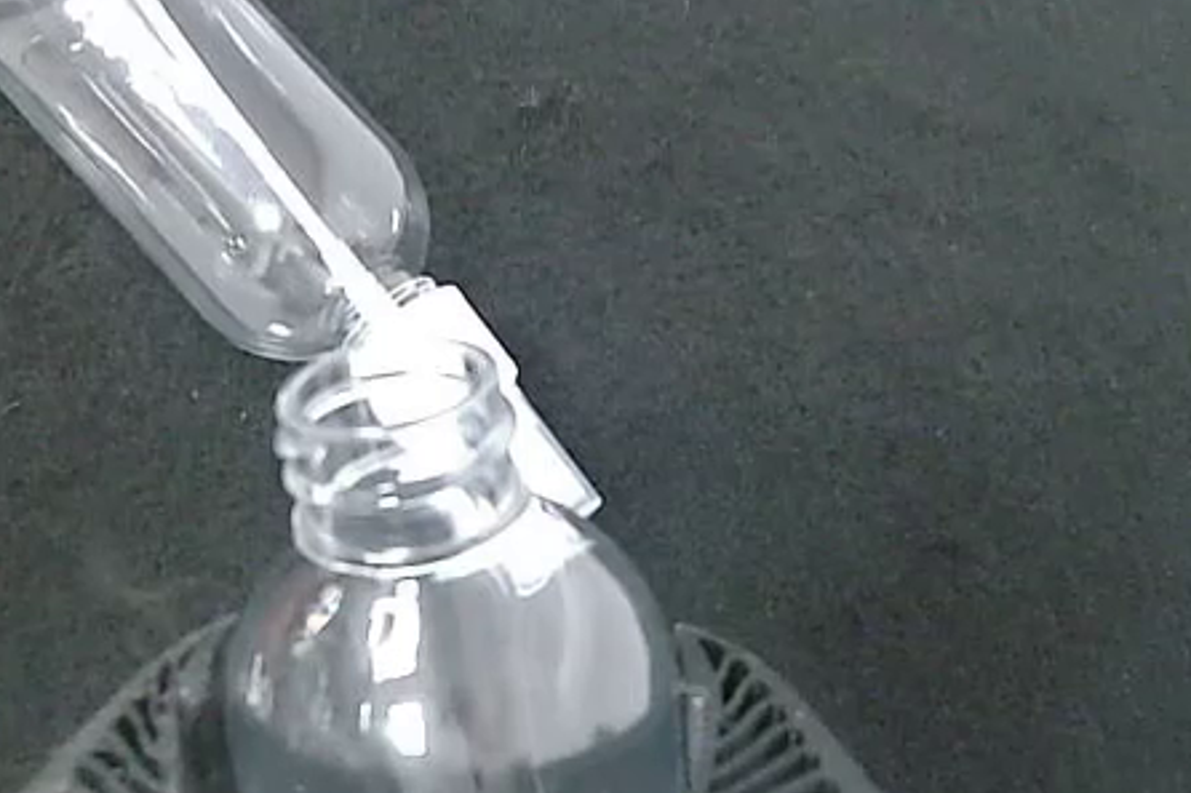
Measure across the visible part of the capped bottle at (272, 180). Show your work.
Real span ≈ 4.0 cm
Endpoints: (172, 276), (354, 103)
Apparent span = √((354 − 172)² + (276 − 103)²) = 251 px
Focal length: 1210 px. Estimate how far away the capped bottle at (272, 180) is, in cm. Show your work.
Depth = focal length × real span / apparent span = 1210 × 4.0 / 251 = 19.3 cm
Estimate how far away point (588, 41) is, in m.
0.232
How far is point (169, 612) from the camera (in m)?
0.182
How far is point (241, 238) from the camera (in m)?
0.186
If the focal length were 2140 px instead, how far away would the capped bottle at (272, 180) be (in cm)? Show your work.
Depth = focal length × real span / apparent span = 2140 × 4.0 / 251 = 34.1 cm
